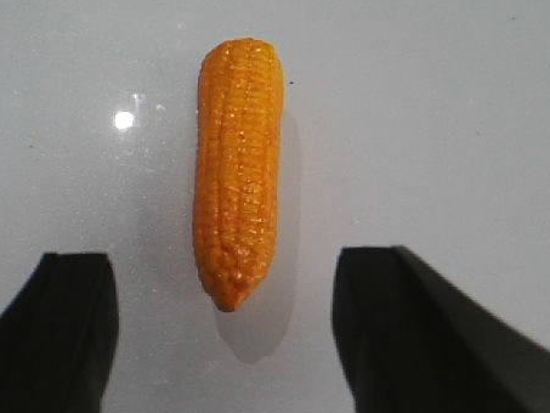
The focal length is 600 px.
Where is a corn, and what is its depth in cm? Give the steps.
Location: (241, 169)
Opposite edges: (232, 311), (243, 38)
Size in the image = √((243 − 232)² + (311 − 38)²) = 273 px
Physical size ≈ 13.3 cm
Depth = focal length × physical size ÷ size in the image = 600 × 13.3 ÷ 273 = 29.2 cm
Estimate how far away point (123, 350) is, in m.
0.273
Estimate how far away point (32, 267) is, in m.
0.293
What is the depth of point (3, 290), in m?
0.290
